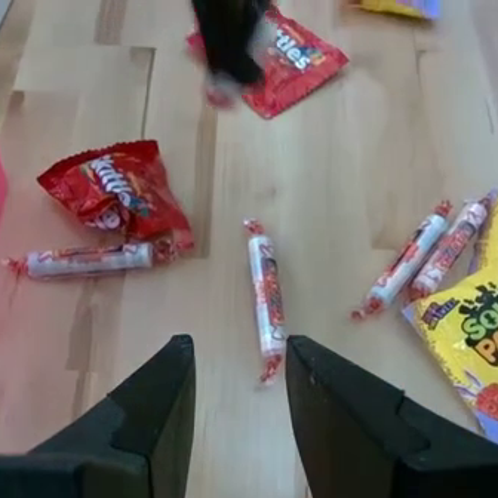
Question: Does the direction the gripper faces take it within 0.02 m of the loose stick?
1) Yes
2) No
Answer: 2

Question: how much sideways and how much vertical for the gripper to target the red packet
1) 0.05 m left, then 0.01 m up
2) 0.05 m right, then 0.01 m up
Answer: 1

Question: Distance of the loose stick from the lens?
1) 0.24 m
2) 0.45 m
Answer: 1

